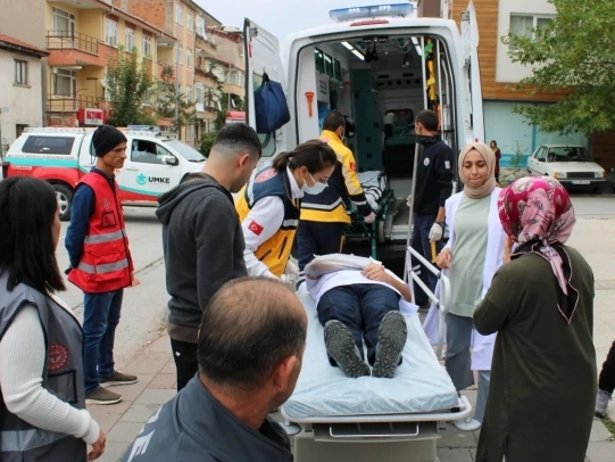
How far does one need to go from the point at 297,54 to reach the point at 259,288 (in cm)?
645

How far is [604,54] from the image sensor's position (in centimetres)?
2219

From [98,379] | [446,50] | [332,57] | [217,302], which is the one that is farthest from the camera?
[332,57]

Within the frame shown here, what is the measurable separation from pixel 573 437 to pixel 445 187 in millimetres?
4431

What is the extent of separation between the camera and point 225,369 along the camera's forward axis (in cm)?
150

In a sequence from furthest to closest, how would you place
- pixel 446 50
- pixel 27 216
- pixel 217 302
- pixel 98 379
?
pixel 446 50 → pixel 98 379 → pixel 27 216 → pixel 217 302

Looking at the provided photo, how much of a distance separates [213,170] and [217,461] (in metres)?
2.10

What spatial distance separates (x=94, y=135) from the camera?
16.2ft

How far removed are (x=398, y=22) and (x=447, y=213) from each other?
141 inches

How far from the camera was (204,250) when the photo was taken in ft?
9.98

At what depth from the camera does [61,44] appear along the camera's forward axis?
36.1m

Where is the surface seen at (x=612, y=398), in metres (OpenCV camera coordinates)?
(2.12, 1.17, 4.86)

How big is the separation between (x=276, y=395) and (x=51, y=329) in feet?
3.79

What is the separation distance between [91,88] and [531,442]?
38.9 metres

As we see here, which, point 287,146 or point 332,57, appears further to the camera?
point 332,57

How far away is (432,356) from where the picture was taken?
12.5 feet

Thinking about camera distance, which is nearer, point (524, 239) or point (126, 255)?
point (524, 239)

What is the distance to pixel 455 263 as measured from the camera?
4302 millimetres

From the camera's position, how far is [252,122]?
7.09 meters

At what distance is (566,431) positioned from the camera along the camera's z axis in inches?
105

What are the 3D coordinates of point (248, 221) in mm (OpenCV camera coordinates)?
(-333, -54, 4057)

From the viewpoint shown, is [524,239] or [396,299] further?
[396,299]

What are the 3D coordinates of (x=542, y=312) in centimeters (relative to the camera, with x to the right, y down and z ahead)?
(87, 30, 259)
